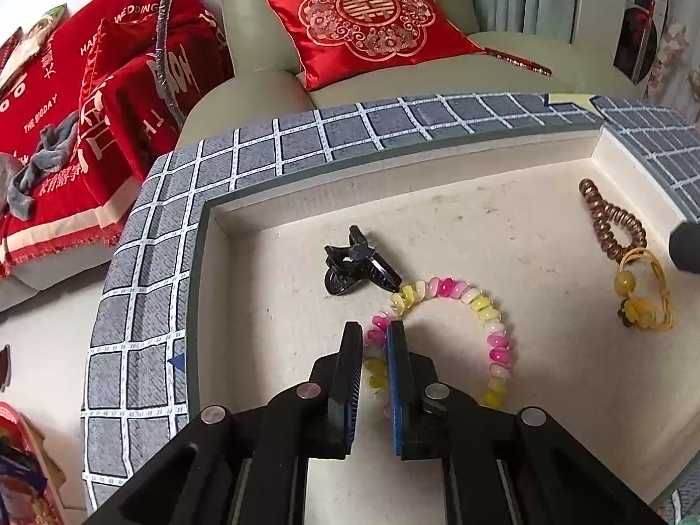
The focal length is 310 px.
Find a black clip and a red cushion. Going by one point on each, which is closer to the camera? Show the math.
Black clip: pixel (351, 264), depth ≈ 14.1 cm
Red cushion: pixel (348, 24), depth ≈ 53.3 cm
Depths: 14.1 < 53.3
Closer: black clip
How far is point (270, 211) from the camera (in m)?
0.170
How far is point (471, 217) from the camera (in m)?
0.173
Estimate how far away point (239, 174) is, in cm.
22.7
